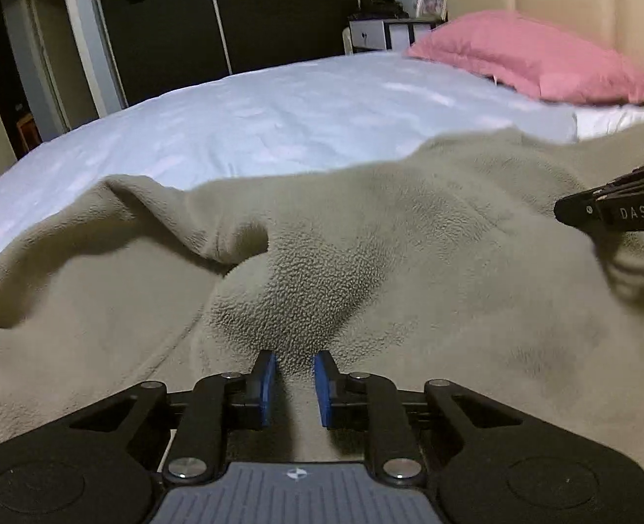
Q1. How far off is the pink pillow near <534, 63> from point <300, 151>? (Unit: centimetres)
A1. Approximately 66.7 cm.

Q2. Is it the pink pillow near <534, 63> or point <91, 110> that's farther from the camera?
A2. The farther one is point <91, 110>.

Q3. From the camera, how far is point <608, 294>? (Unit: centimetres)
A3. It's about 15.7 cm away.

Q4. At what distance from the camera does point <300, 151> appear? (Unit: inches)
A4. I'd estimate 18.3 in.

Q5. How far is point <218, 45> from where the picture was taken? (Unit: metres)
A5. About 1.882 m.

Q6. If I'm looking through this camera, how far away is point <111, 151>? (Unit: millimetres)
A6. Somewhere near 654 mm.

